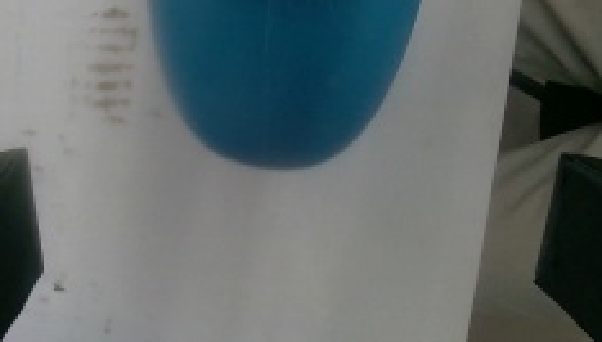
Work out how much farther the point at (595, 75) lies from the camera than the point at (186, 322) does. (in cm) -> 15.1
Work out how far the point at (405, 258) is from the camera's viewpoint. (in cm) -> 34.6
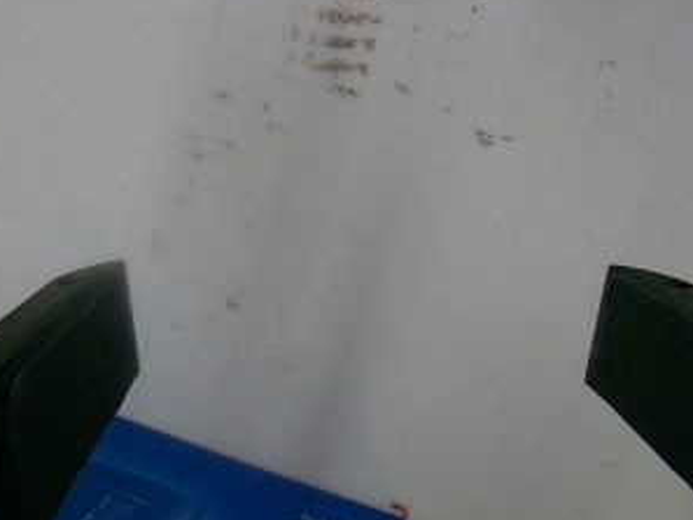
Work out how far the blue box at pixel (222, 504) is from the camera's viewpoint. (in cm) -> 22.6
